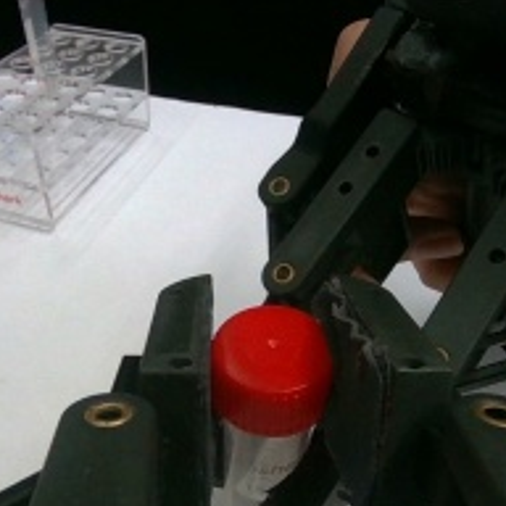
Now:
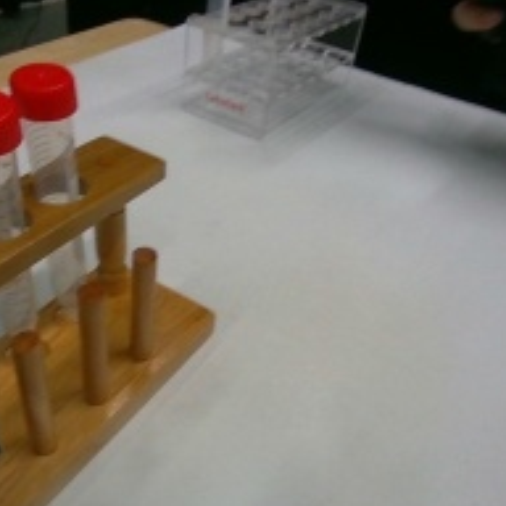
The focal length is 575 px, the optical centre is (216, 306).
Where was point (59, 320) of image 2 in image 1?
out of view
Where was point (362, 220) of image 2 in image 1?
hidden
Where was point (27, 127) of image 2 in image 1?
out of view
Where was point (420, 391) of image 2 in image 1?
out of view
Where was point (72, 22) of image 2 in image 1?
out of view
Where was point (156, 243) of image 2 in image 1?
out of view
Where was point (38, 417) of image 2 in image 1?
out of view
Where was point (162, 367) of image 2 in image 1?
out of view
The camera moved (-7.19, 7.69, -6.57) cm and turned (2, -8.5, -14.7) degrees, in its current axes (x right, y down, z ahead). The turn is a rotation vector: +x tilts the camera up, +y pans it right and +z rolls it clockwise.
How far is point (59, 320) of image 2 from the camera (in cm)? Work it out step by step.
Same point in image 1: out of view, so can't triangulate
Depth by eye ≈ 26.5 cm
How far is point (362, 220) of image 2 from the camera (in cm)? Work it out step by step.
Same point in image 1: hidden, so can't triangulate
Depth by eye ≈ 38.2 cm
